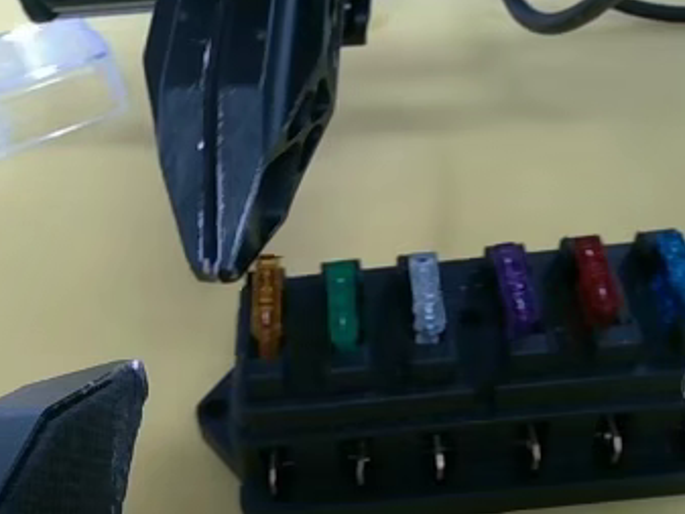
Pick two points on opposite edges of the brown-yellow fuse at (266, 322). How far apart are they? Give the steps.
Real span ≈ 2.0 cm
Endpoints: (266, 257), (266, 358)
Apparent span = 358 - 257 = 101 px
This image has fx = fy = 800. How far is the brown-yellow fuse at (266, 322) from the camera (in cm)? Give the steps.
Distance = focal length * real span / apparent span = 800 * 2.0 / 101 = 15.8 cm
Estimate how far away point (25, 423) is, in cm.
7.4
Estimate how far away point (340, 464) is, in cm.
15.4
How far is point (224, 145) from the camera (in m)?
0.135
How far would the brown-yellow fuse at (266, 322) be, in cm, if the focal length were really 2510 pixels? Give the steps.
Distance = focal length * real span / apparent span = 2510 * 2.0 / 101 = 49.7 cm
